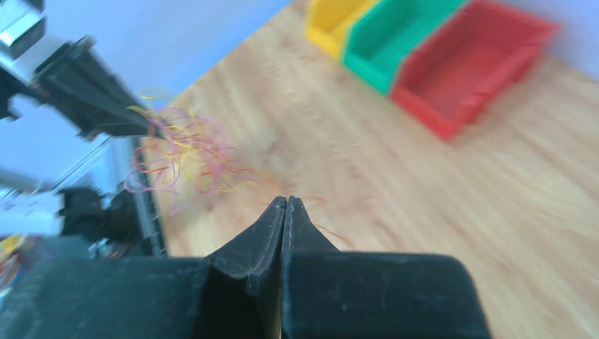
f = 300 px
> How far does point (313, 241) lie from the point of view of this shot, in cm?
8.8 centimetres
> How far is point (410, 203) from me, looking through this camera, in cm?
43.6 centimetres
> When you look at this photo, can you tell me which of the two, point (164, 234) or point (292, 299), is positioned farther away from the camera that took it?
point (164, 234)
> camera distance: point (475, 56) less than point (132, 86)?
yes
> Can you estimate how far point (313, 241) is from point (132, 86), in cm?
81.1 centimetres
> Distance between point (475, 56) and point (410, 203) please
Give it in cm.
25.9 centimetres
> Point (489, 304) is how far from the camera, in cm?
35.5 centimetres
> Roughly how far is point (489, 304) from point (164, 234) in the actual scene, in cm?
56.0 centimetres
